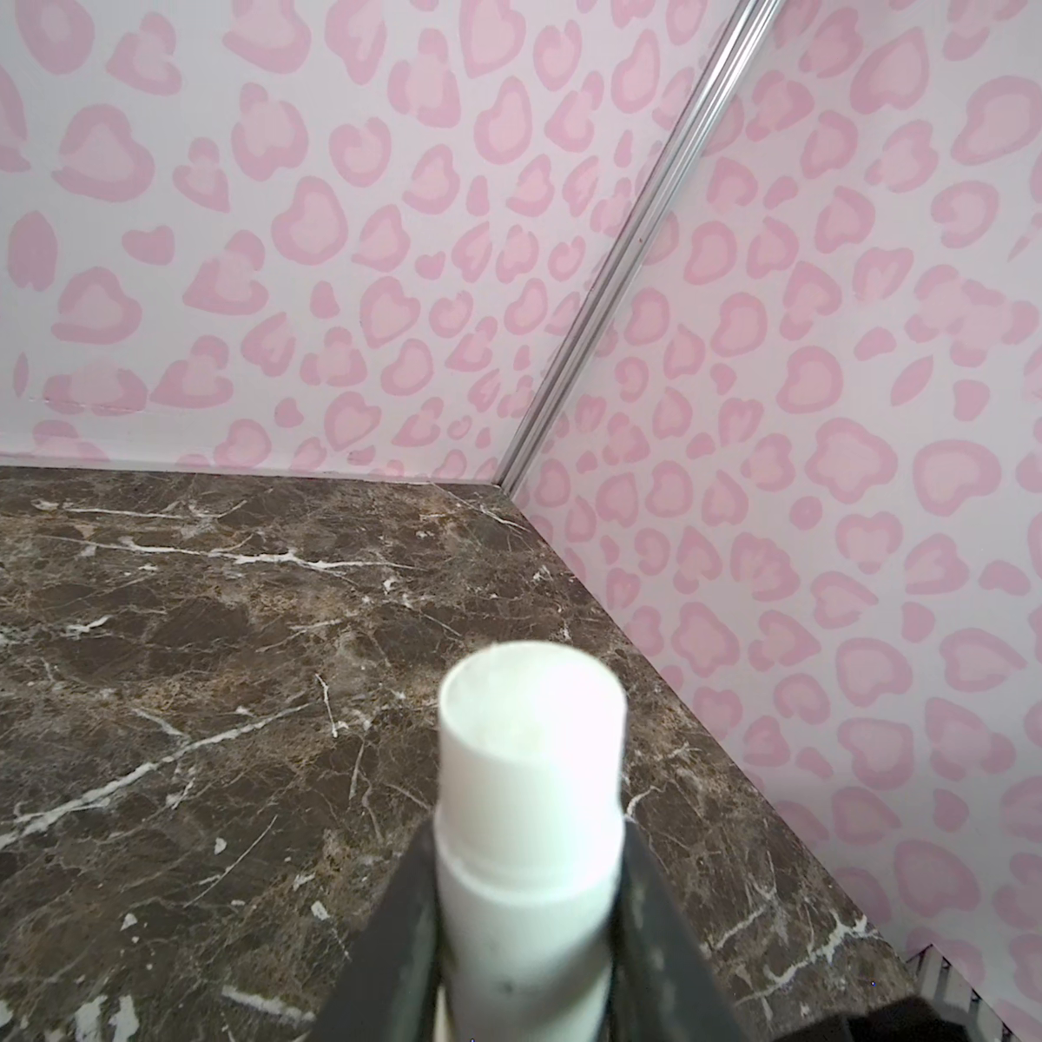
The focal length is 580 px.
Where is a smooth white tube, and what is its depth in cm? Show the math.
Location: (530, 827)
Opposite edges: (435, 840), (621, 843)
Apparent span = √((621 - 435)² + (843 - 840)²) = 186 px
Actual span ≈ 2.2 cm
Depth = focal length × actual span / apparent span = 580 × 2.2 / 186 = 6.9 cm
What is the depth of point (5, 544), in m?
0.417
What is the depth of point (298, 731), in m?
0.419
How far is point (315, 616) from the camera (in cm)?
50.9
